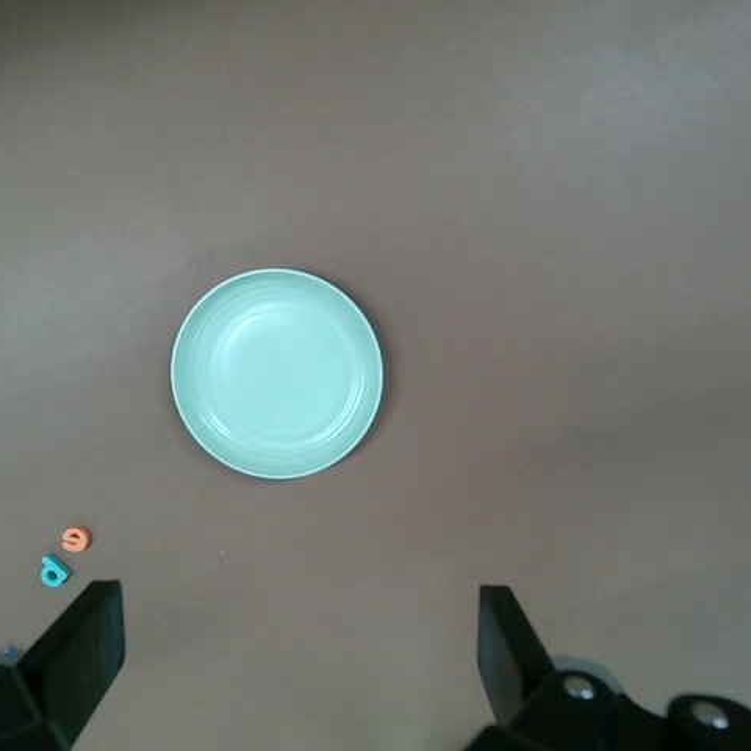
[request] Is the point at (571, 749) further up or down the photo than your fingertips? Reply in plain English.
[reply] In the photo, the point at (571, 749) appears further down.
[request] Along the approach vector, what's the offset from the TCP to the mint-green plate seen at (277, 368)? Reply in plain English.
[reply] Counting only the direction the gripper points, the mint-green plate is ahead of the jaw tips by 43.0 cm.
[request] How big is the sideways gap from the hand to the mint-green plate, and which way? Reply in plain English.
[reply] The arm's lateral step to align the jaws with the mint-green plate is 5.2 cm to the left.
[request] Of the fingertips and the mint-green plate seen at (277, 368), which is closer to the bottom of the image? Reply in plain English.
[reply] The fingertips are closer to the bottom edge than the mint-green plate seen at (277, 368).
